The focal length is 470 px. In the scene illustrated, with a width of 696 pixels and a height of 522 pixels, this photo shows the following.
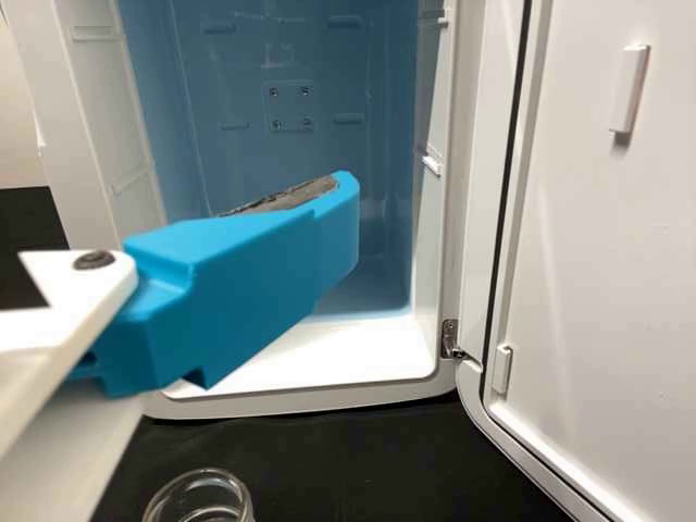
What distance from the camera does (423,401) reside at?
370 mm

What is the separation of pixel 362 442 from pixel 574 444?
0.454 feet

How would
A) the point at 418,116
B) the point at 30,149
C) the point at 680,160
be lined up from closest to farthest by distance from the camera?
the point at 680,160 < the point at 418,116 < the point at 30,149

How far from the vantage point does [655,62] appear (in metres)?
0.188

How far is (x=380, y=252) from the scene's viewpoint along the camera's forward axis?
0.510 meters

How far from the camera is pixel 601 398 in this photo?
0.243 m

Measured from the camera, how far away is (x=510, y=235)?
26.7 centimetres

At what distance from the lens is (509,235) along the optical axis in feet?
0.877

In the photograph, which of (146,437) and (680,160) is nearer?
(680,160)

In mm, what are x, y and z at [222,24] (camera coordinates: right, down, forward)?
(-100, -196, 393)

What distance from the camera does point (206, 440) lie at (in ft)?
1.133

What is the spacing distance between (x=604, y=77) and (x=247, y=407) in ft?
1.001

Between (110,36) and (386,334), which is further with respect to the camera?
(386,334)

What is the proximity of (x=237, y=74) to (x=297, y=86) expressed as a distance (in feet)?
0.172

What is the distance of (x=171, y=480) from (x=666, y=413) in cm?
28.9

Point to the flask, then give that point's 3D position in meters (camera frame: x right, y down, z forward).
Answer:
(202,497), at (-0.085, 0.143, 0.291)

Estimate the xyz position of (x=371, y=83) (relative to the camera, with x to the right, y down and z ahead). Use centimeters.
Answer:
(2.5, -16.1, 42.7)

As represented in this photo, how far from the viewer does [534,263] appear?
26.2 cm
